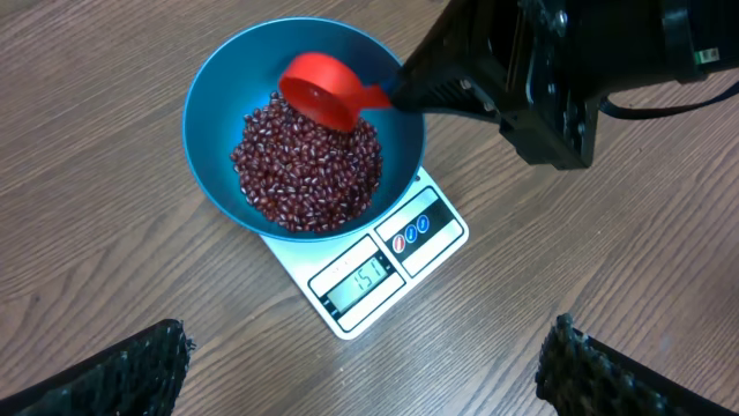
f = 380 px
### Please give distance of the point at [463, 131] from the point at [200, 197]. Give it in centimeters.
26

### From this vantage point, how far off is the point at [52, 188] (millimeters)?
327

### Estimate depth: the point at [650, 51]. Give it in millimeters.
124

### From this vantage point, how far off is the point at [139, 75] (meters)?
0.36

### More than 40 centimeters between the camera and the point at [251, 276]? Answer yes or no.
no

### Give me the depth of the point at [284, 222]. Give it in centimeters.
29

